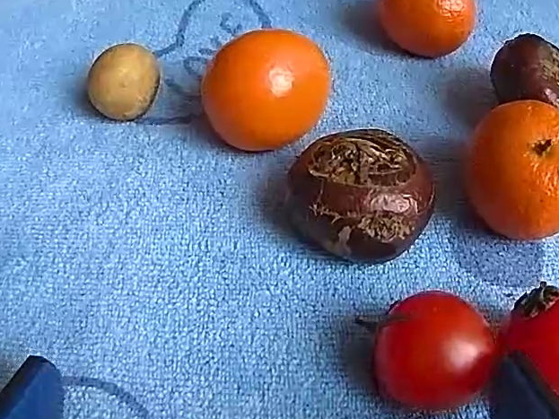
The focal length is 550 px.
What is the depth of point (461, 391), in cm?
10.9
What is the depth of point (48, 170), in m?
0.167
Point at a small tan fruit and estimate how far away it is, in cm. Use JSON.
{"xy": [124, 82], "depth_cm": 17.1}
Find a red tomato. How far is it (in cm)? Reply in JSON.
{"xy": [552, 326], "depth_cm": 10.9}
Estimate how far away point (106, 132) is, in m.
0.179
